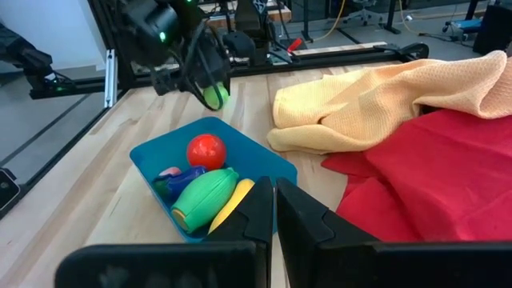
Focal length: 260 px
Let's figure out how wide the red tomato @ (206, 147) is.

Approx. 5.0cm

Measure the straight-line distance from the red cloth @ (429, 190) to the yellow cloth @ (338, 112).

Approx. 17.1cm

